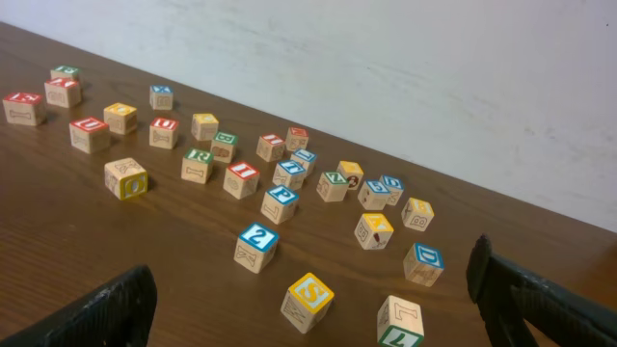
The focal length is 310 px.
Prompt: Seen from behind a backlit sign showing this photo, does the butterfly block @ 422,263 appear to the right or left of the cube @ 125,173? Answer in JSON.
Response: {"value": "left"}

Prompt: After a top-bottom mirror of this image, would the butterfly block @ 422,263 sit in the left or right half? Answer in JSON.
Response: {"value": "right"}

Prompt: If the gripper slid straight sideways into the cube @ 125,173, which side of the cube @ 125,173, as the camera sees it, would take the hit, right or left? Answer in JSON.
Response: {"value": "right"}

